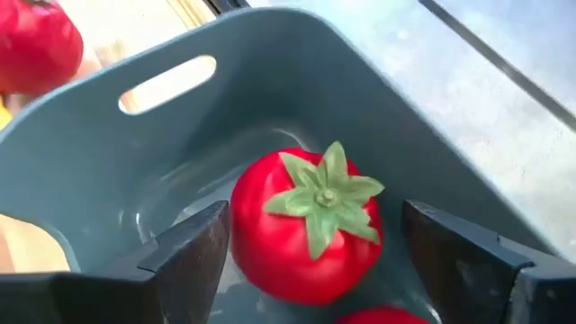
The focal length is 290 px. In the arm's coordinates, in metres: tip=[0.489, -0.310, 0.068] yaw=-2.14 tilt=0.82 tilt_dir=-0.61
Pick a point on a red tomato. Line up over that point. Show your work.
Red tomato: pixel (306, 224)
Going straight down, the gripper lands at: (321, 212)
Offset right in the image: about -0.007 m
Offset up in the image: about -0.004 m
Image right, in the arm's axes = (cos(yaw), sin(yaw)) = (cos(-2.14), sin(-2.14)) = (-0.539, -0.842)
Image up, in the arm's axes = (-sin(yaw), cos(yaw)) = (0.842, -0.539)
Move = offset right * image right + offset up * image up = -0.007 * (-0.539, -0.842) + (-0.004) * (0.842, -0.539) = (0.000, 0.008) m
Goal = tip + move = (0.489, -0.310) + (0.000, 0.008) = (0.489, -0.302) m
Length of the move = sqrt(0.000^2 + 0.008^2) = 0.008 m
Already lined up (within 0.02 m)? 0.008 < 0.02, so yes
